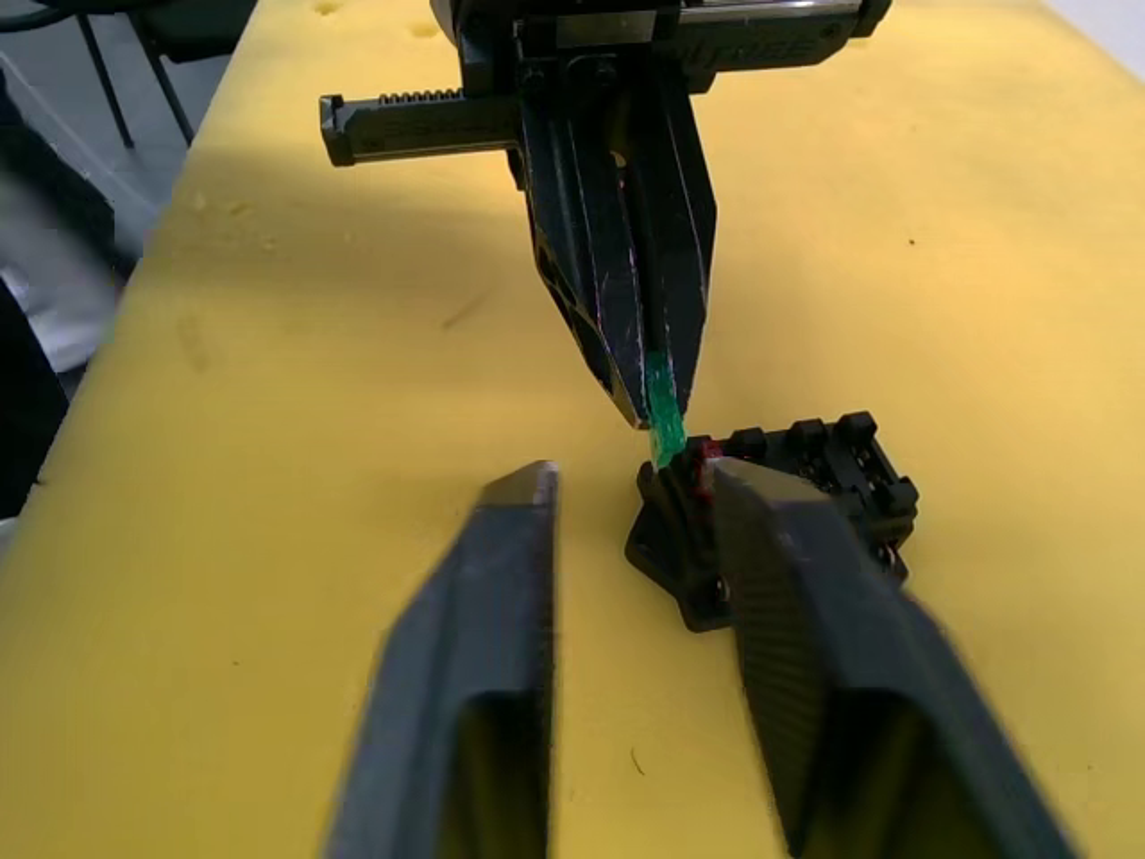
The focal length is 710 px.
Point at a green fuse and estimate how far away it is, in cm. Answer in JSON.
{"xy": [666, 425], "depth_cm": 12.5}
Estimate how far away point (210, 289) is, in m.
0.251
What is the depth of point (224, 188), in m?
0.289
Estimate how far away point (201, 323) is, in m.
0.240
